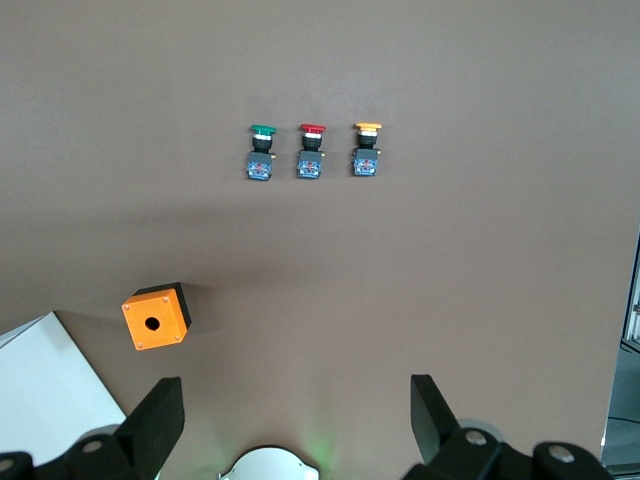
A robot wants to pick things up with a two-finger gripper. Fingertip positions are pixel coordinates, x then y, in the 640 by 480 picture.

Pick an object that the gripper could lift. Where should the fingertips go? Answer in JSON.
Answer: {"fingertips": [[293, 149], [327, 153]]}

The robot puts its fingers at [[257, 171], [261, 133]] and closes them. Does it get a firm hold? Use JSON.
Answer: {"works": false, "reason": "too_narrow"}

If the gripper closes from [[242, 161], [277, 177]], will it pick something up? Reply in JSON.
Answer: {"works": true}

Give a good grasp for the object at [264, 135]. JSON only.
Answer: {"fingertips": [[245, 150], [280, 156]]}

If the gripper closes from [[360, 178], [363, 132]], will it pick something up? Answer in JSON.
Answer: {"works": false, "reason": "finger_hits_object"}

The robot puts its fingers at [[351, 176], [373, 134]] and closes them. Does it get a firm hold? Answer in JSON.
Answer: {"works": false, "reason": "finger_hits_object"}

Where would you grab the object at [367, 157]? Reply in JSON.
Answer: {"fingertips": [[347, 148], [383, 150]]}

